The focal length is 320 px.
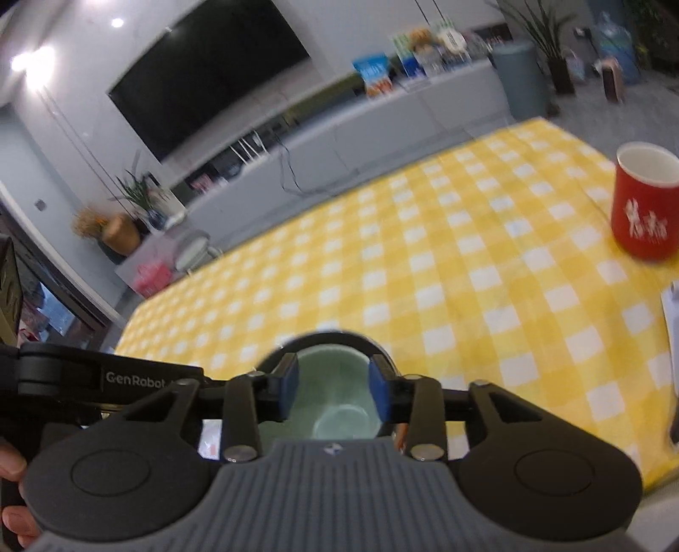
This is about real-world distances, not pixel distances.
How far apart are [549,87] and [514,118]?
17.03 inches

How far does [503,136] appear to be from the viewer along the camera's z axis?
0.460m

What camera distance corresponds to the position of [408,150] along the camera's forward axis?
60.66 inches

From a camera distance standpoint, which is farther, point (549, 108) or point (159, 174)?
point (159, 174)

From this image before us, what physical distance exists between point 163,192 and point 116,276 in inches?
39.39

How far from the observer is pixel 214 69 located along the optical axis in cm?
136.8

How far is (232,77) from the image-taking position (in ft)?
4.623

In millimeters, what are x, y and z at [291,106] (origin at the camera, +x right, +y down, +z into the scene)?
(-248, -1043, 1627)

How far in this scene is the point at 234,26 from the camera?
1.194 metres

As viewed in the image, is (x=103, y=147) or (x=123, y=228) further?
(x=123, y=228)

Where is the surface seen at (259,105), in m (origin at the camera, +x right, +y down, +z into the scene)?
(-0.439, -1.055, 1.615)

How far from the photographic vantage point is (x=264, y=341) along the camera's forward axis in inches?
16.16

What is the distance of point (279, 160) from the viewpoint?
1619mm

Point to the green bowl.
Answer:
[335,382]

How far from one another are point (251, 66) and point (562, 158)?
1629 mm

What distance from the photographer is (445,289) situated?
31.7 centimetres

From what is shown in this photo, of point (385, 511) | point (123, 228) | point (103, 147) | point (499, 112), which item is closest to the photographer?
point (385, 511)

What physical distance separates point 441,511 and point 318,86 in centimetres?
190.1
